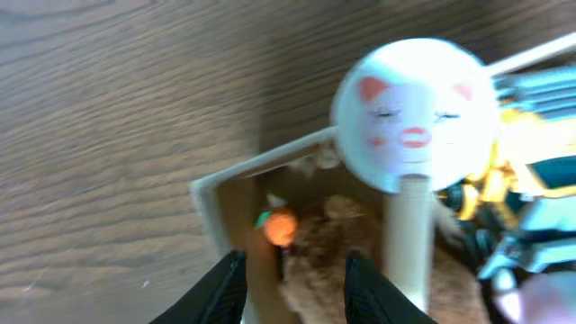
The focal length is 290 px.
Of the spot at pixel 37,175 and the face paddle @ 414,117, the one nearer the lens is the face paddle @ 414,117.
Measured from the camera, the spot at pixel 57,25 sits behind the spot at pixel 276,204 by 1.4 inches.
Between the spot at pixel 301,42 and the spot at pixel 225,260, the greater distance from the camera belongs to the spot at pixel 301,42.
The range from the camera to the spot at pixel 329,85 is 8.1 inches.
